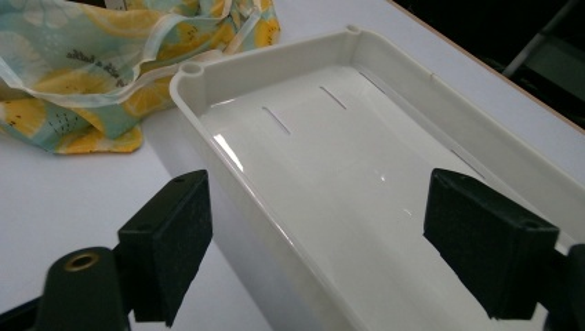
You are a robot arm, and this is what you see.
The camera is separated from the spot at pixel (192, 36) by 8.2 inches.
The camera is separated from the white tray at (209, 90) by 8.7 inches.
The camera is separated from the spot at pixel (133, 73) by 7.5 inches.
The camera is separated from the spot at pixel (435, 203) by 3.7 inches.
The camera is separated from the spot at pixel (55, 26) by 6.6 inches.
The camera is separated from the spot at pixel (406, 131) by 10.4 inches.
